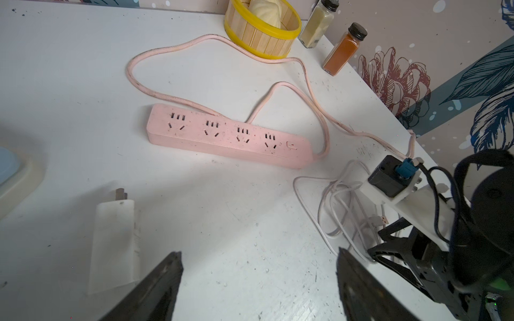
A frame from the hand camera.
(1) Before the grasp: does the pink power strip located at (181, 128) fit within a 3cm grip aperture?
Solution: no
(2) How long does the pink power strip located at (181, 128) measure from end to end?
Solution: The true length of the pink power strip located at (181, 128), not its pixel size, is 22.8cm.
(3) How far away from the viewer does the pink power strip located at (181, 128) sit?
Solution: The camera is separated from the pink power strip located at (181, 128) by 22.1cm.
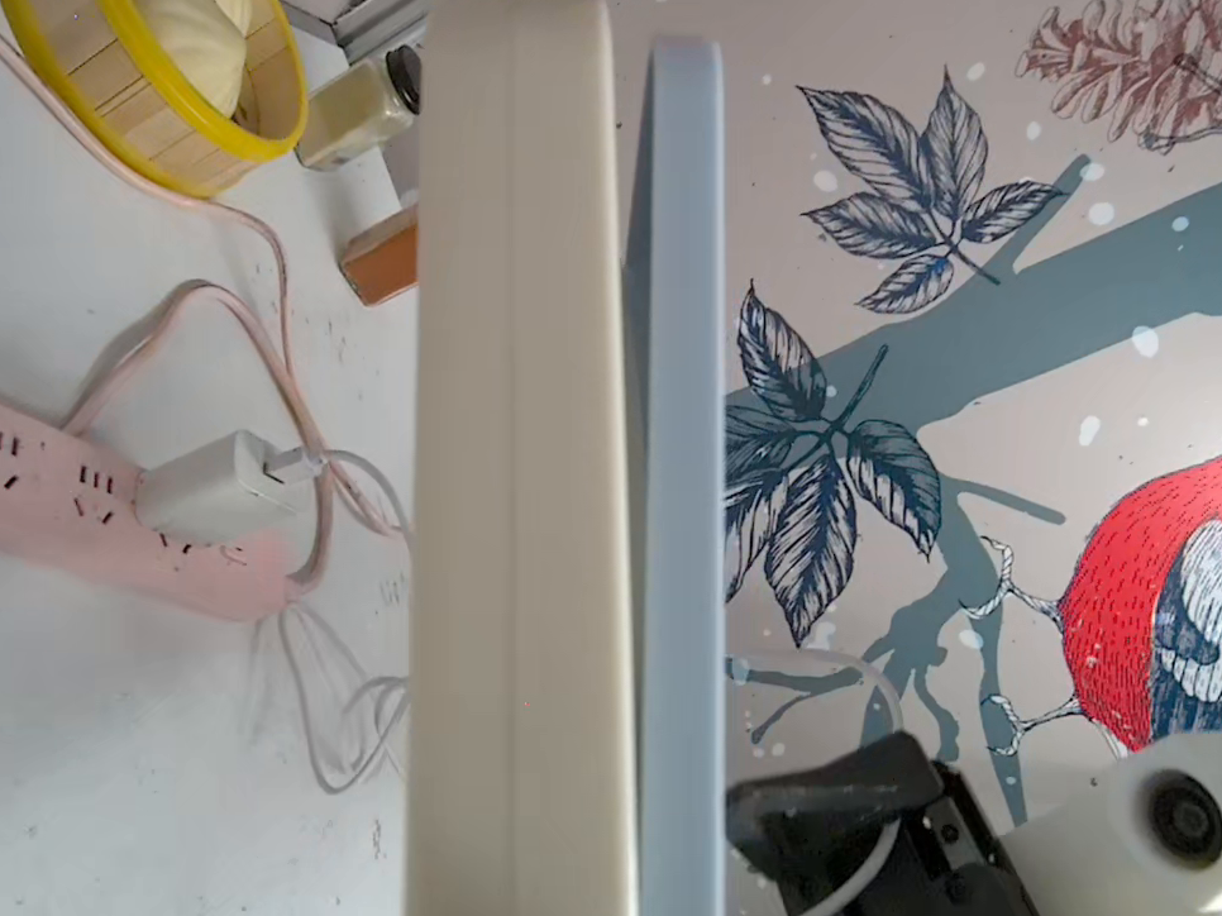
(4) Before the grasp: does the white adapter located at (224, 492) fit within a 2cm grip aperture?
Solution: no
(5) How long does the white adapter located at (224, 492) measure from end to end?
Solution: The true length of the white adapter located at (224, 492), not its pixel size, is 7.6cm.
(6) How far away from the viewer does the white adapter located at (224, 492) sit?
Solution: The camera is separated from the white adapter located at (224, 492) by 36.1cm.
